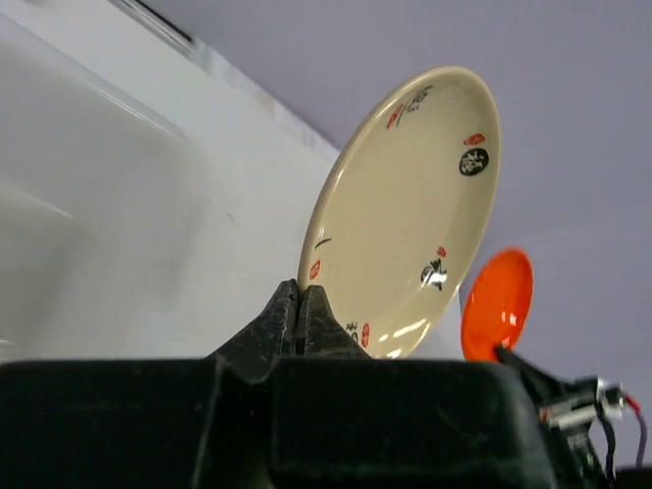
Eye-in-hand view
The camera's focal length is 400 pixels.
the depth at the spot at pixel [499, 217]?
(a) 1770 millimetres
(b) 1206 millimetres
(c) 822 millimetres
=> (c) 822 millimetres
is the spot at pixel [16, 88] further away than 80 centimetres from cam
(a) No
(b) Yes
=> (a) No
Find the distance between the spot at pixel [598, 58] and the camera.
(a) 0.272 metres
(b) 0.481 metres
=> (b) 0.481 metres
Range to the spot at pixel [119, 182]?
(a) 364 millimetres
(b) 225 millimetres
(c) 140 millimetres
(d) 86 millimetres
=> (a) 364 millimetres
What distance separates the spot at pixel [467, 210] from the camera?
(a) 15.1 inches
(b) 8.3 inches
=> (b) 8.3 inches
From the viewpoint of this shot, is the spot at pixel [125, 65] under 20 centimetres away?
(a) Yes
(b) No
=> (b) No
